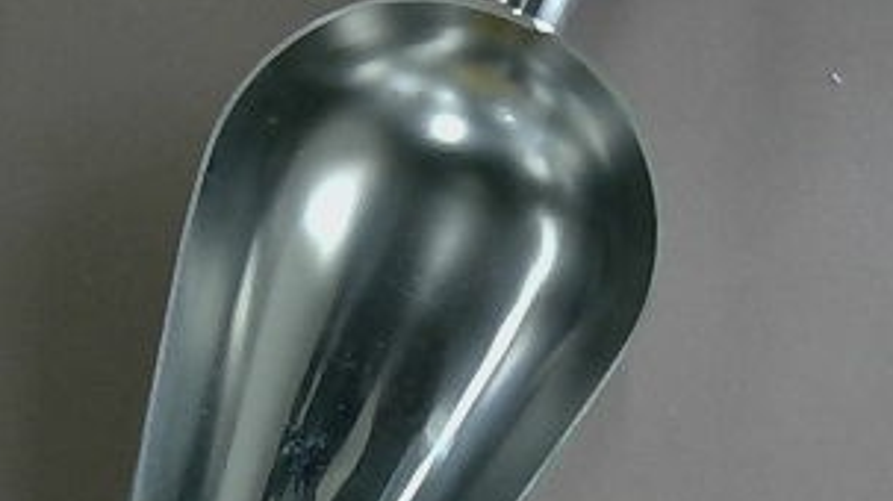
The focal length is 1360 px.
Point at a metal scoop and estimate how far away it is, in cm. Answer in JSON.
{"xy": [419, 240], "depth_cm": 29.3}
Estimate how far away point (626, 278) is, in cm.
29.3
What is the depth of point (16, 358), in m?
0.318
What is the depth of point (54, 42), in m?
0.319
